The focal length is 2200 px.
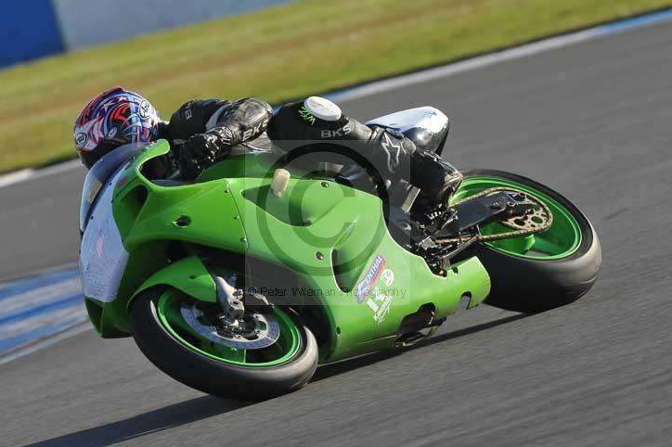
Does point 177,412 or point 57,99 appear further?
point 57,99

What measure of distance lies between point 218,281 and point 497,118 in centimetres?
1091

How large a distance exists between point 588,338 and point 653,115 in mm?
8249

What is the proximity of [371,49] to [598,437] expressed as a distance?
77.5 ft

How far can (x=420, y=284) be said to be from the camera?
28.7 ft

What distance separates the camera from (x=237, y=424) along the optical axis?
766 centimetres

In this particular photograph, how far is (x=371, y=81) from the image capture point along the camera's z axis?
2466cm

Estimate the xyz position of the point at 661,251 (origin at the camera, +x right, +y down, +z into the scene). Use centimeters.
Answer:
(155, 14, 1051)

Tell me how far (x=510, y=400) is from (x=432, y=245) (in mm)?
2186

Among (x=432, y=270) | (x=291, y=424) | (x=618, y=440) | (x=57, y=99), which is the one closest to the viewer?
(x=618, y=440)

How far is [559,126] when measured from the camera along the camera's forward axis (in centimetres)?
1721

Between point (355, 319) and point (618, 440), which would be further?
point (355, 319)

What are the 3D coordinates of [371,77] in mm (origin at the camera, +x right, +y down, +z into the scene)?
(407, -1667, 25095)

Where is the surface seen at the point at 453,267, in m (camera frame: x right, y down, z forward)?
(0.49, 0.18, 9.10)

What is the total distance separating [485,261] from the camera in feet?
30.7

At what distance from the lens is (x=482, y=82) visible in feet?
71.1

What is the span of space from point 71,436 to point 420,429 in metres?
2.14

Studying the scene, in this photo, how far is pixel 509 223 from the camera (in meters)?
9.88

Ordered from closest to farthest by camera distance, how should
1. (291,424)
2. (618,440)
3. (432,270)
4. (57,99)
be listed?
(618,440) < (291,424) < (432,270) < (57,99)

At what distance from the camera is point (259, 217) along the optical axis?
27.2 ft

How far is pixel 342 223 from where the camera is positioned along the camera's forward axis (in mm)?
8656

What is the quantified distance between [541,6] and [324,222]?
2151 cm

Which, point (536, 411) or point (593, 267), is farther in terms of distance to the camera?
point (593, 267)
